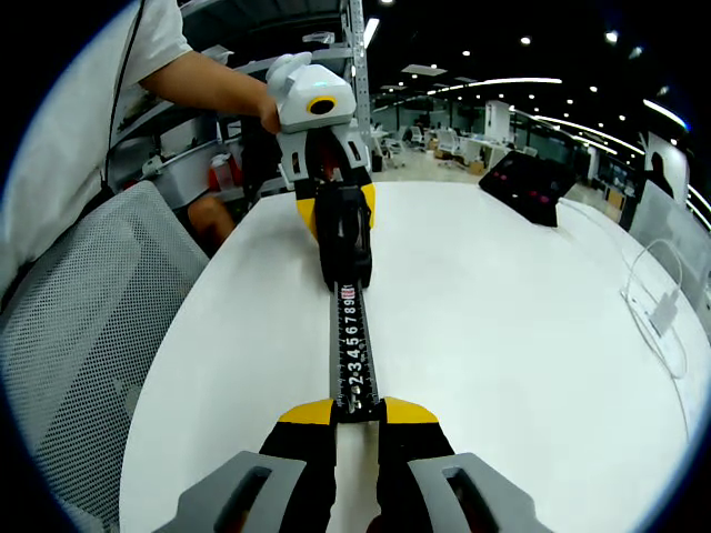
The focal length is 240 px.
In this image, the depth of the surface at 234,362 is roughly 15 cm.
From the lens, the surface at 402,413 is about 9 cm away.
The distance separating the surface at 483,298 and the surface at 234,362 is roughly 22 cm.
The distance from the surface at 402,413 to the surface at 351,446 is 5 cm.
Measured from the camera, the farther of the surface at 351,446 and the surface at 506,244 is the surface at 506,244.
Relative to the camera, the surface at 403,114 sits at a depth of 433 cm.
